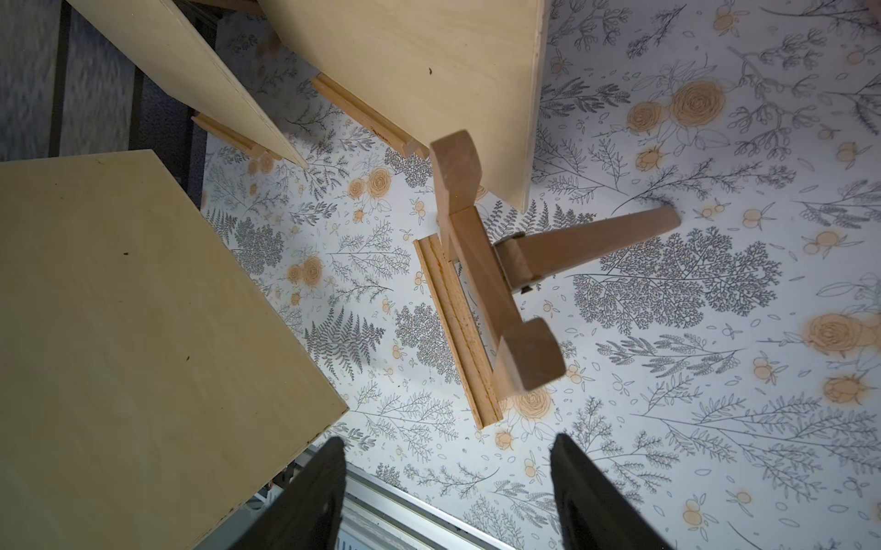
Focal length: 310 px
Measured from the fingertips in the gripper frame, the easel located at (506, 266) lies 2.7 centimeters to the right, 2.9 centimeters up and 6.5 centimeters forward.
The depth of the thin wooden board located at (166, 394) is 28.1 centimeters.
To bring the tool in line with the thin wooden board located at (166, 394), nudge it left.
